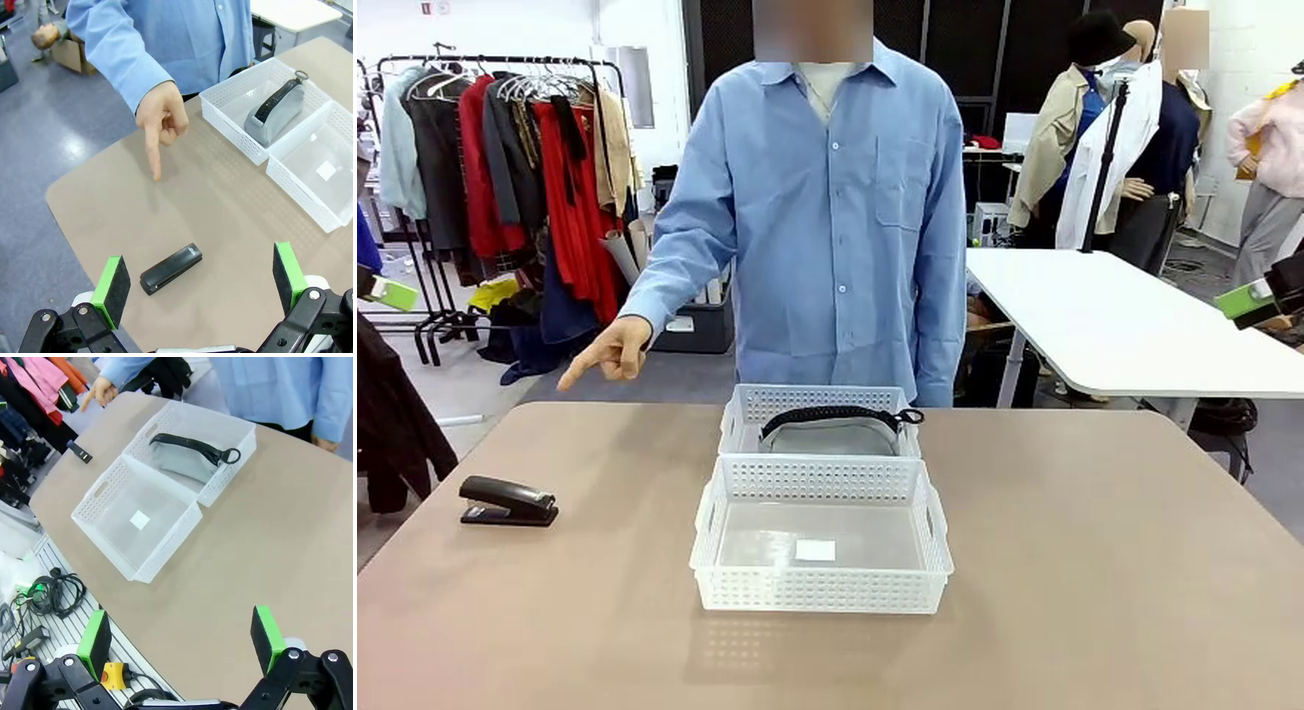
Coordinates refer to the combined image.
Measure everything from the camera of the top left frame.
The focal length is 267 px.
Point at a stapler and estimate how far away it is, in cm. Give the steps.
Position in the image: (170, 268)
Endpoints: (142, 287), (198, 249)
Size in the image = sqrt((198 - 142)^2 + (287 - 249)^2) = 68 px
Real size: about 11.7 cm
Distance from the camera = focal length * real size / size in the image = 267 * 11.7 / 68 = 45.9 cm
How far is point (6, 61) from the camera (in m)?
2.005
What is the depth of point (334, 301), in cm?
9.8
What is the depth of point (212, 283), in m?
0.460
